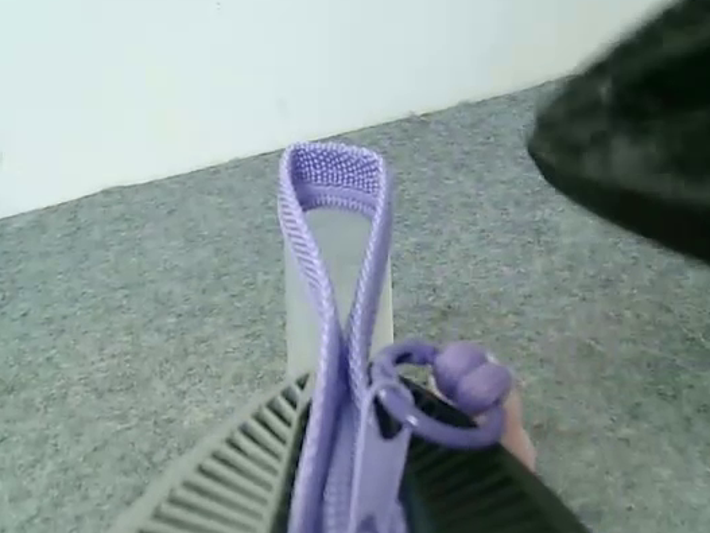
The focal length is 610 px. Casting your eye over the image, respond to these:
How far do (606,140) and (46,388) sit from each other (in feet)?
1.225

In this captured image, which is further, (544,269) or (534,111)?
(534,111)

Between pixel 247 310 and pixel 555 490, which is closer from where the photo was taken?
pixel 555 490

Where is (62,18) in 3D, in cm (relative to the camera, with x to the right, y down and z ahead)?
(-20.3, -17.3, 43.8)

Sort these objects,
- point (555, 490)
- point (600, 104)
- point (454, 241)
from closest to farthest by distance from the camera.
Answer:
point (600, 104)
point (555, 490)
point (454, 241)

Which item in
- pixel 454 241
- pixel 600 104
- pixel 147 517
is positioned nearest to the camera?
pixel 147 517

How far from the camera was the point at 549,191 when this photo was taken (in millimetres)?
460

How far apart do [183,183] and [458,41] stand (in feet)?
0.867

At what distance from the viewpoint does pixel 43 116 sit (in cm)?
47.5

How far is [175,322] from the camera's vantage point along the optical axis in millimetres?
407

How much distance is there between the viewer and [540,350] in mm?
354

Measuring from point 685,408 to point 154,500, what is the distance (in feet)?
1.014

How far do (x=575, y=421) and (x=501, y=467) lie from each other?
24.9cm

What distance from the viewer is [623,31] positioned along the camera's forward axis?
56.2cm

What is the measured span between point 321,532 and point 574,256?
35.3 centimetres

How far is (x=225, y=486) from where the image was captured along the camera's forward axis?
0.092 meters

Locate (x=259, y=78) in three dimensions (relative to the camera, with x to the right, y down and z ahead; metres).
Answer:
(-0.077, -0.152, 0.501)

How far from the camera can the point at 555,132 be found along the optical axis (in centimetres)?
10.9

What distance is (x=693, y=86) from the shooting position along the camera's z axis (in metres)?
0.102

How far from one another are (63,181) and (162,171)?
76 millimetres

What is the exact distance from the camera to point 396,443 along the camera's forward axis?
9.8cm

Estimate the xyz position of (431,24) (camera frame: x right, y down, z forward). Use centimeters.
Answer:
(6.4, -20.1, 51.1)

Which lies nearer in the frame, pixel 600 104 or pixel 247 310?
pixel 600 104
